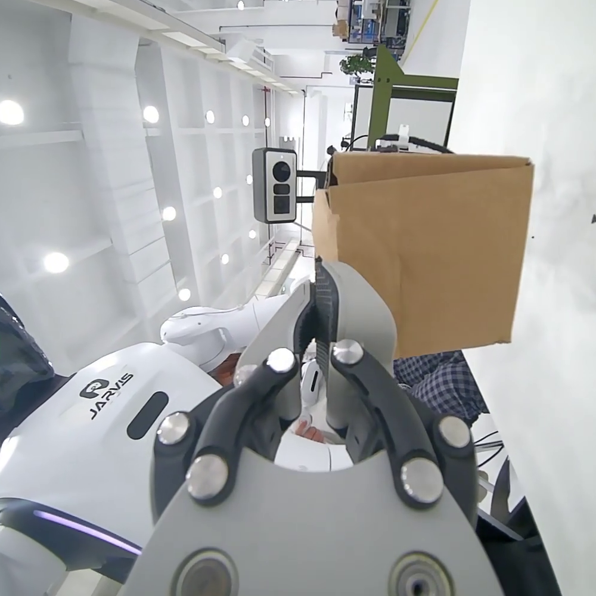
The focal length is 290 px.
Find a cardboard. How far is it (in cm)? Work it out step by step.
Location: (432, 228)
Endpoints: (417, 355), (424, 154)
Span in pixels = sqrt((424 - 417)^2 + (355 - 154)^2) = 201 px
True span ≈ 10.0 cm
Depth = focal length * true span / span in pixels = 290 * 10.0 / 201 = 14.4 cm
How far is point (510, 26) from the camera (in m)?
0.342
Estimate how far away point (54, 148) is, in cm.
343.1
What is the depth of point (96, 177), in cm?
383.4
